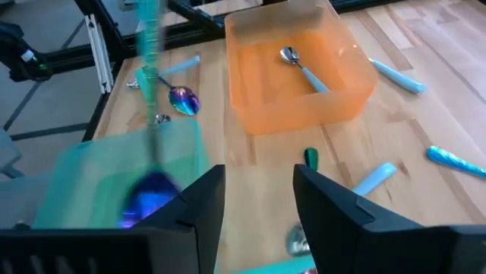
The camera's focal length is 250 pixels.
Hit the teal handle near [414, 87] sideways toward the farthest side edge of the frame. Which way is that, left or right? left
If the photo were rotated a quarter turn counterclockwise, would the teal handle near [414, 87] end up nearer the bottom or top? top
